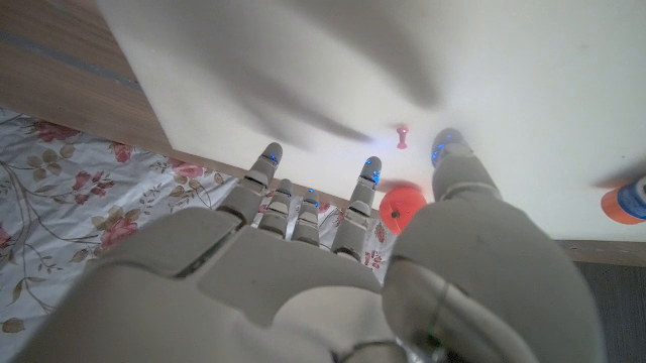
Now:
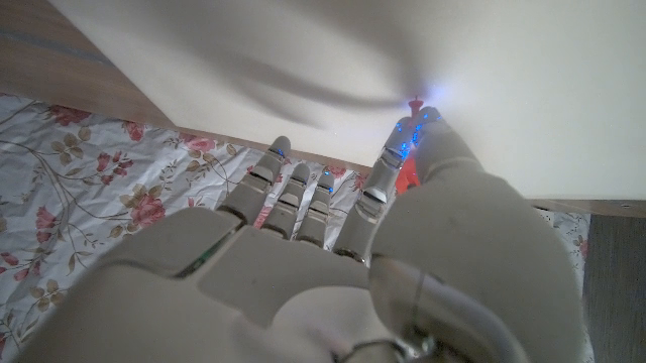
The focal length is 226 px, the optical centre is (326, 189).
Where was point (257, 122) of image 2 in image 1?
[256, 147]
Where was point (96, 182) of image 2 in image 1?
[68, 200]
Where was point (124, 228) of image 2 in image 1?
[90, 252]
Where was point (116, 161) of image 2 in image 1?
[96, 181]
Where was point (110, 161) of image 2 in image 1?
[89, 181]
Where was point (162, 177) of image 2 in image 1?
[142, 201]
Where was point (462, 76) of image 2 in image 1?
[436, 113]
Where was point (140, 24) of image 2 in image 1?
[179, 49]
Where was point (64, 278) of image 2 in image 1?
[3, 309]
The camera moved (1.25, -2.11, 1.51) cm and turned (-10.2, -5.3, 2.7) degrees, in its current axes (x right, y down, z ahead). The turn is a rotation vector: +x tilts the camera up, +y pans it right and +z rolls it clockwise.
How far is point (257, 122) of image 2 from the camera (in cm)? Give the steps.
Match in image 1: (256, 147)
Lens distortion: small
Corrected for the turn = (256, 147) rotated by (10.2, 5.3, -2.7) degrees = (273, 108)
Shift in x = 273 - 257 = 16 px
Pixels from centre = 273 - 326 = -53 px
Depth = (focal length * move right - pixels from centre * move ahead) / shift = (226 * 1.25 - (-53) * 1.51) / 16 = (282.5 - (-80.03)) / 16 = 362.53 / 16 = 22.7 cm
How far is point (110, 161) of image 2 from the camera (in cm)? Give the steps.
Match in image 1: (89, 181)
Lens distortion: small
Corrected for the turn = (89, 181) rotated by (10.2, 5.3, -2.7) degrees = (125, 153)
Shift in x = 125 - 110 = 15 px
Pixels from centre = 125 - 326 = -201 px
Depth = (focal length * move right - pixels from centre * move ahead) / shift = (226 * 1.25 - (-201) * 1.51) / 15 = (282.5 - (-303.51)) / 15 = 586.01 / 15 = 39.1 cm
